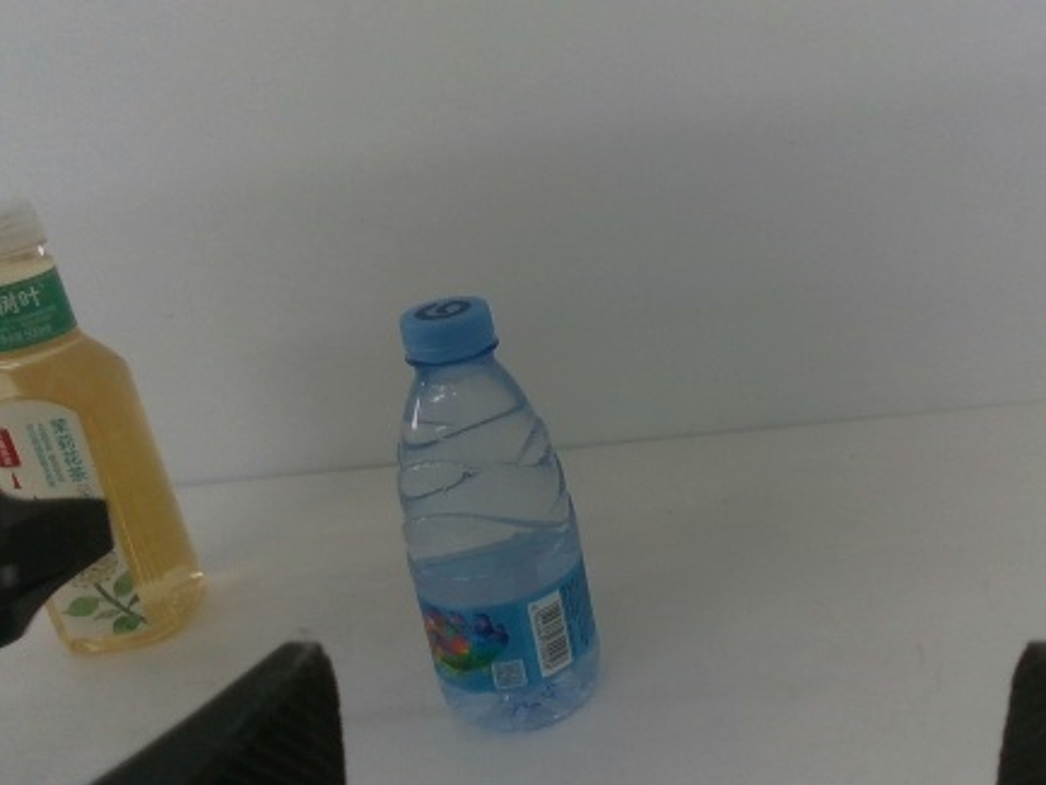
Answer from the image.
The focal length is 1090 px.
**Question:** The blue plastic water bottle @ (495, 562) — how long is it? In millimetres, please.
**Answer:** Estimated 165 mm.

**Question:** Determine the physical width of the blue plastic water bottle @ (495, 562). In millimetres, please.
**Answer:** Just about 60 mm.

